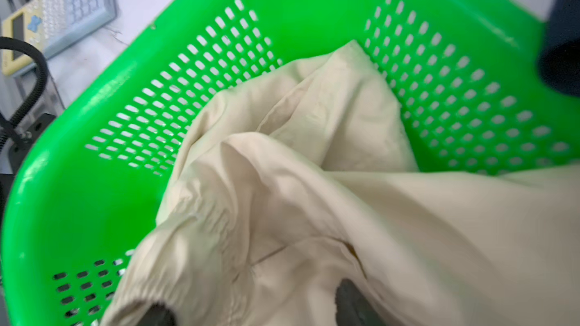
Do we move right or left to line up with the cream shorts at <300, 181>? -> Right, I think.
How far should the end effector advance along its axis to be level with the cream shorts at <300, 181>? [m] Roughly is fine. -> 0.03 m along the approach axis.
